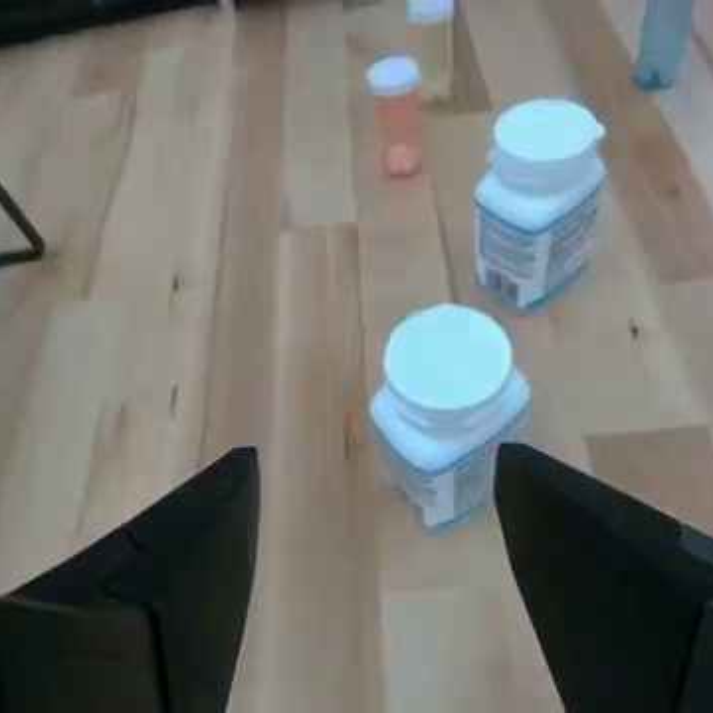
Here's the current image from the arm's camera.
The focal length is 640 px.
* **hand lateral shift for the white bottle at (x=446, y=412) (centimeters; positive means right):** +3
